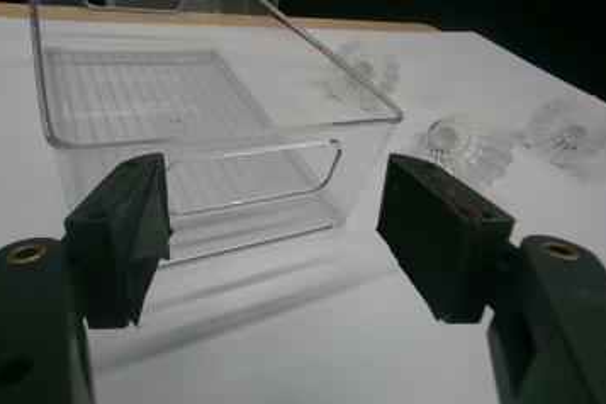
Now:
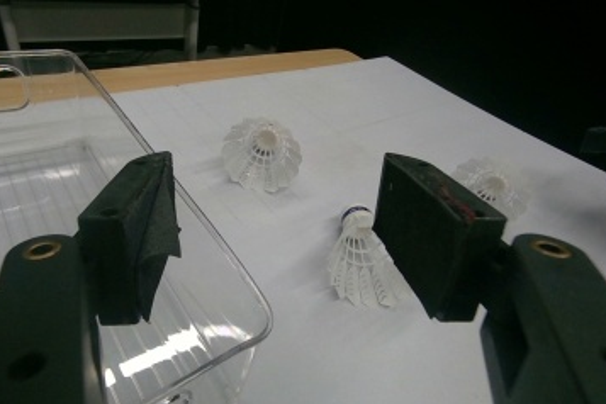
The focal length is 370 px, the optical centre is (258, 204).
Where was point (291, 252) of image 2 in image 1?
[383, 147]
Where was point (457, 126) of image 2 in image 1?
[540, 92]
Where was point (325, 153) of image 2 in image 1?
[411, 91]
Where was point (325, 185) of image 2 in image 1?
[412, 112]
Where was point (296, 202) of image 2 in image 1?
hidden
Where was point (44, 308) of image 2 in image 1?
on the gripper
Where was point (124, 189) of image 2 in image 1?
on the gripper
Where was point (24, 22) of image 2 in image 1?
out of view
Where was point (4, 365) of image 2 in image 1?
on the gripper
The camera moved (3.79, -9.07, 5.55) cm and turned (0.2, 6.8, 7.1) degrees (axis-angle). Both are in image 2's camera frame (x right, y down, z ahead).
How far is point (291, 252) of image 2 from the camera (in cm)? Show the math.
Same point in image 1: (383, 147)
Lens distortion: small
Corrected for the turn = (383, 147) rotated by (-0.2, -6.8, -7.1) degrees = (328, 138)
Shift in y = 138 - 252 = -114 px
Pixels from centre = 138 - 204 = -66 px
Depth = (focal length * move down - pixels from centre * move ahead) / shift = (370 * (-9.07) - (-66) * 5.55) / (-114) = (-3355.9 - (-366.3)) / (-114) = -2989.6 / (-114) = 26.2 cm
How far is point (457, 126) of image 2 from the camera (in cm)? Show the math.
Same point in image 1: (540, 92)
Lens distortion: small
Corrected for the turn = (540, 92) rotated by (-0.2, -6.8, -7.1) degrees = (462, 73)
Shift in y = 73 - 126 = -53 px
Pixels from centre = 73 - 204 = -131 px
Depth = (focal length * move down - pixels from centre * move ahead) / shift = (370 * (-9.07) - (-131) * 5.55) / (-53) = (-3355.9 - (-727.05)) / (-53) = -2628.85 / (-53) = 49.6 cm
